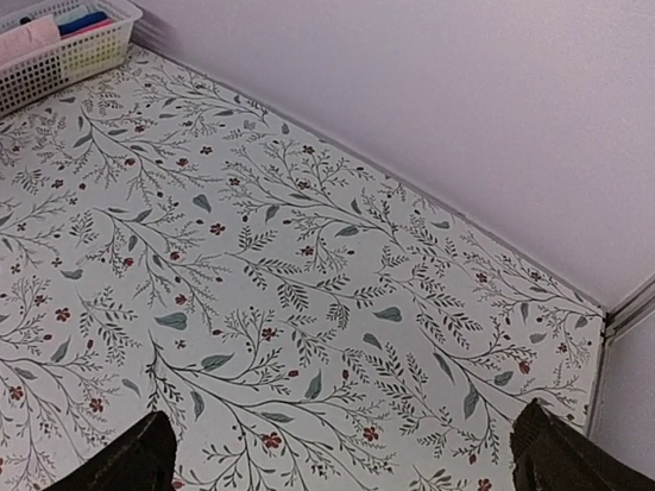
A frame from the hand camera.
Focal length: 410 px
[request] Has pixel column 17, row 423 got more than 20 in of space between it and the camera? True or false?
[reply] false
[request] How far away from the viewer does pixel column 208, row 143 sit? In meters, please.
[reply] 0.545 m
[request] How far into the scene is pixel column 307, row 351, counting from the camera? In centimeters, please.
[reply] 38.8 cm
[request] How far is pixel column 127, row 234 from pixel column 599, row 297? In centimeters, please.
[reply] 64.4 cm
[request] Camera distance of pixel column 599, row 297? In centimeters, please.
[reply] 50.7 cm
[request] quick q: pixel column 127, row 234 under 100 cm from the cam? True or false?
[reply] true
